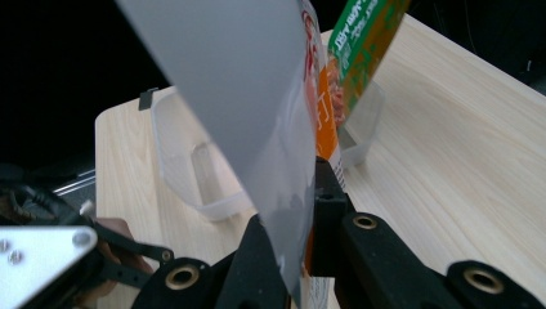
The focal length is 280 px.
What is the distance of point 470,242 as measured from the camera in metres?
0.276

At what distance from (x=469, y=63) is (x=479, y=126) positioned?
136 mm

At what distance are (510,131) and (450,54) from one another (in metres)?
0.170

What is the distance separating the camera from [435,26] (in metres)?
1.261

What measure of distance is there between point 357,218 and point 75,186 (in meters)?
1.431

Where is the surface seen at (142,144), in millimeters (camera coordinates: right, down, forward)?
(-194, -14, 415)

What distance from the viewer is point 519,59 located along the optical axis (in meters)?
1.104

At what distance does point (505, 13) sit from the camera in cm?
105.9

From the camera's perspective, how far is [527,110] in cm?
36.7

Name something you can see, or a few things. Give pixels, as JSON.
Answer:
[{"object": "bag", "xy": [258, 97]}]

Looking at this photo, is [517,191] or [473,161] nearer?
[517,191]

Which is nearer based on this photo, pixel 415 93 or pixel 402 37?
pixel 415 93

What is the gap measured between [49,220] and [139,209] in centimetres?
18.2

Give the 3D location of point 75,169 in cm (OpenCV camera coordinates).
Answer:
(-85.5, 6.5, 120.4)

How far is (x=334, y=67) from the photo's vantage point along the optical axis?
1.051 feet

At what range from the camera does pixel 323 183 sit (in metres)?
0.086

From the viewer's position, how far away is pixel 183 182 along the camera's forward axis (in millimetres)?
318

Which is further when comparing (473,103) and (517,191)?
(473,103)
